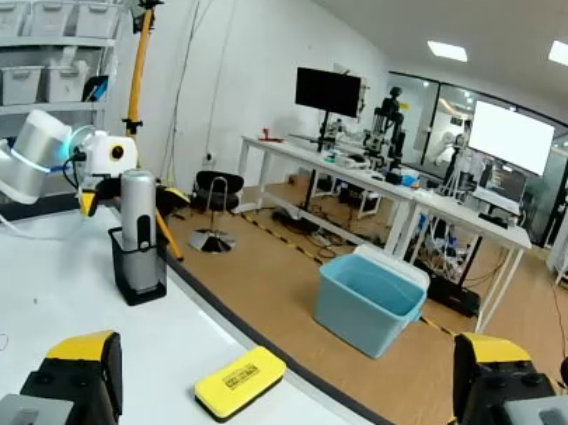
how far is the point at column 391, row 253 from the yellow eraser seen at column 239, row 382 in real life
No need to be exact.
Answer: 175 cm.
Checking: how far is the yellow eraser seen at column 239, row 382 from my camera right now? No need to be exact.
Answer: 28 cm.
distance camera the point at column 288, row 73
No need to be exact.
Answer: 341 cm.
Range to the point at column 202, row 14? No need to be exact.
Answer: 229 cm.
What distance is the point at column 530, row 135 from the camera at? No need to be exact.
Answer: 137 cm.
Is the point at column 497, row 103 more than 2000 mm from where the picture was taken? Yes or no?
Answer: Yes.
